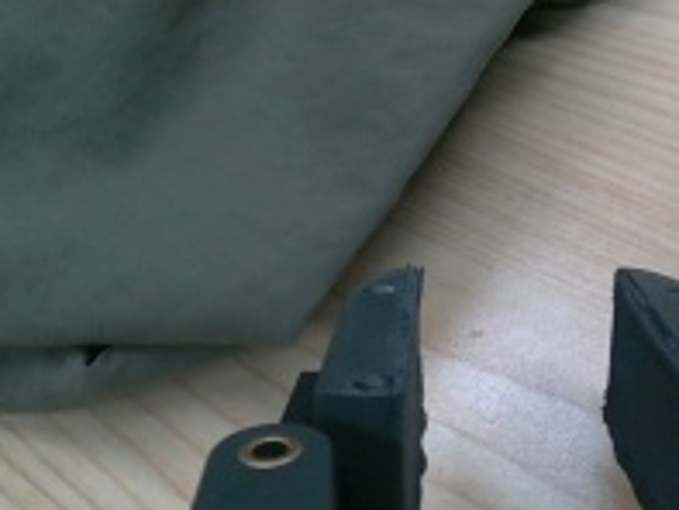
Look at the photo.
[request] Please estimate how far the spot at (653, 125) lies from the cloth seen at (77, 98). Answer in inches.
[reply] 4.3 in
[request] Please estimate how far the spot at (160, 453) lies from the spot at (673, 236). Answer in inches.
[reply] 4.1 in
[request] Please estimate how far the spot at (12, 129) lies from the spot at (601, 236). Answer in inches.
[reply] 4.3 in
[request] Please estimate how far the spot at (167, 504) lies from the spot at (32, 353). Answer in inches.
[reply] 1.5 in
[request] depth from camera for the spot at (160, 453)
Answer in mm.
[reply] 143 mm
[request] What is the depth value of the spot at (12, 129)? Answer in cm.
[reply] 14.5 cm
